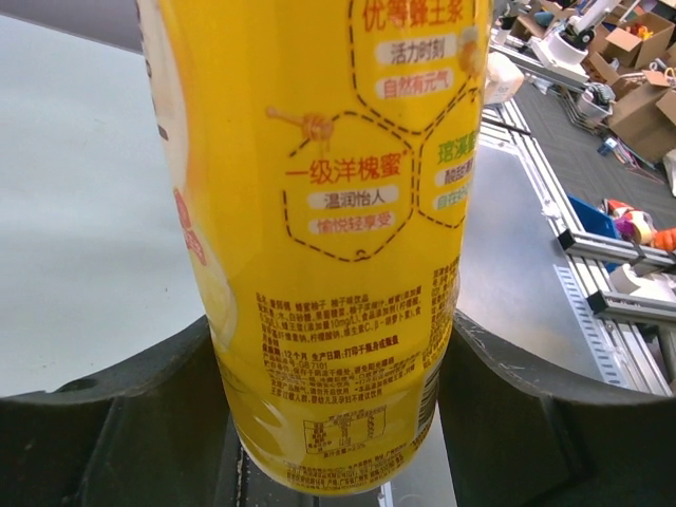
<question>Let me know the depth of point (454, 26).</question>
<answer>0.060 meters</answer>
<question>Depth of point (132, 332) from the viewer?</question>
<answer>0.369 meters</answer>
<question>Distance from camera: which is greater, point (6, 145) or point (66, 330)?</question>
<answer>point (6, 145)</answer>
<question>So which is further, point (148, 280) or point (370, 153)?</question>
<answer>point (148, 280)</answer>
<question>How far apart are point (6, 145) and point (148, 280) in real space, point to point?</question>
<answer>0.218 meters</answer>
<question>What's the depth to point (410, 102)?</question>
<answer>0.063 meters</answer>
